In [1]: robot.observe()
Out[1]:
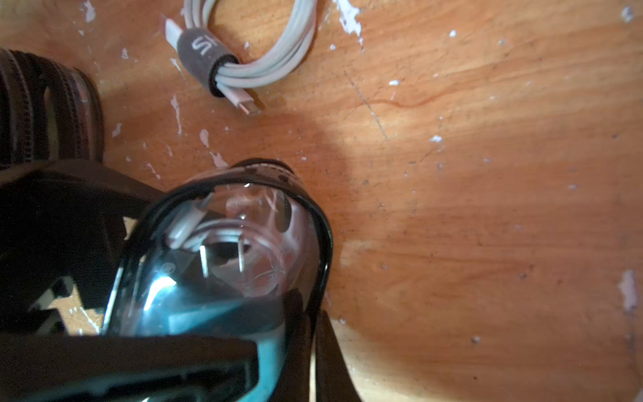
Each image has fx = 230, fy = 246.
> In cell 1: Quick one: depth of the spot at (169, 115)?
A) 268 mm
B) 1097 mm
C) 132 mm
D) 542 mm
C
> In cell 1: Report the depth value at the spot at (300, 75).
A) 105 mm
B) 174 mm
A
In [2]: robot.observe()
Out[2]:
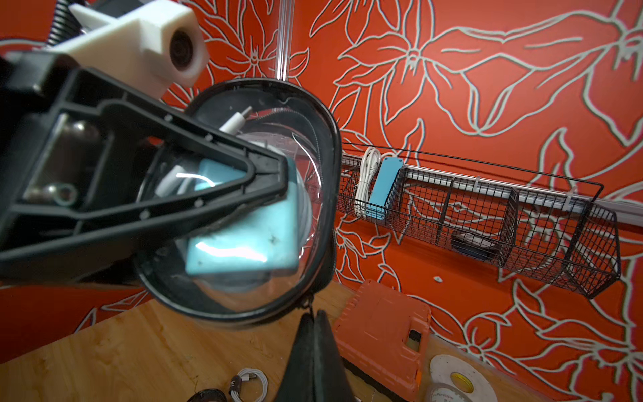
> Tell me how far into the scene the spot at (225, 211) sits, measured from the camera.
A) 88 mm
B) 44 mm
A
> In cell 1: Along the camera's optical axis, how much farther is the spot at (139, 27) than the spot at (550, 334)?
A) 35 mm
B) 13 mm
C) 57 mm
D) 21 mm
C
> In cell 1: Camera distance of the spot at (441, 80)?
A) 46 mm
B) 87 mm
B
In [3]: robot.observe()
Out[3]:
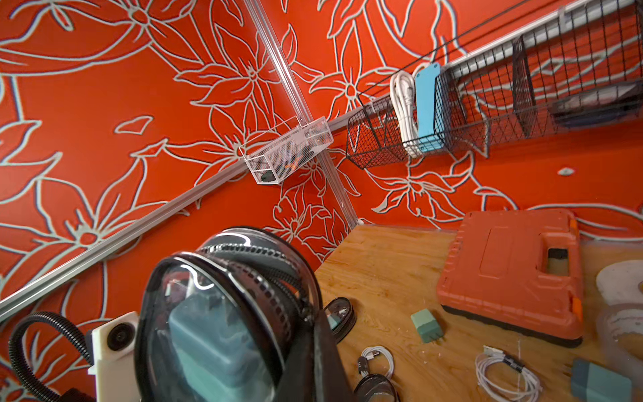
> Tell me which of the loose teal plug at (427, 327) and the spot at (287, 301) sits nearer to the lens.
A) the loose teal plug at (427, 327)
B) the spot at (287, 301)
B
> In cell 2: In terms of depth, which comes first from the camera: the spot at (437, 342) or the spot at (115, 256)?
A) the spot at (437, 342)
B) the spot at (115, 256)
B
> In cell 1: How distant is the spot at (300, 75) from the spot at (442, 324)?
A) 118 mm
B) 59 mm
A
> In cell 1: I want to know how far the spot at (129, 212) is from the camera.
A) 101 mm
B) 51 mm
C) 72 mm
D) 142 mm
A
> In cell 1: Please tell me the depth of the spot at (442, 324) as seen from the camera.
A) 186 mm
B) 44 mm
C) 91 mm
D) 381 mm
C
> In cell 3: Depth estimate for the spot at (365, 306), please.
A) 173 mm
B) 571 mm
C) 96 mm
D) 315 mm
B
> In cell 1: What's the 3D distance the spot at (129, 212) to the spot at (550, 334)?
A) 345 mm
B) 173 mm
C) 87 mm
B
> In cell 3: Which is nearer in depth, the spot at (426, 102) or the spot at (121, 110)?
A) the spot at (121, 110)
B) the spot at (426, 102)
B
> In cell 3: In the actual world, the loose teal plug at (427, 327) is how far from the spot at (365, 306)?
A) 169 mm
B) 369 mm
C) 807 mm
A
